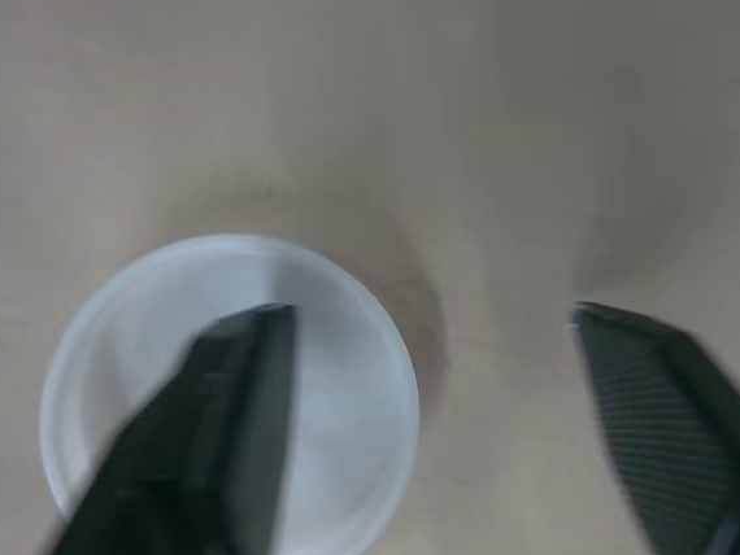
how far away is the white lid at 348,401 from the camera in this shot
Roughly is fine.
approx. 0.10 m
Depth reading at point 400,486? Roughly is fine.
approx. 0.10 m
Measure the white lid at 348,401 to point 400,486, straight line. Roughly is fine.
approx. 0.02 m
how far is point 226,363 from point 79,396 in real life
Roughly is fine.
approx. 0.05 m
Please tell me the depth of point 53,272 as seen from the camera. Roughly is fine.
approx. 0.10 m
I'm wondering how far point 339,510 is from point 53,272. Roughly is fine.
approx. 0.07 m
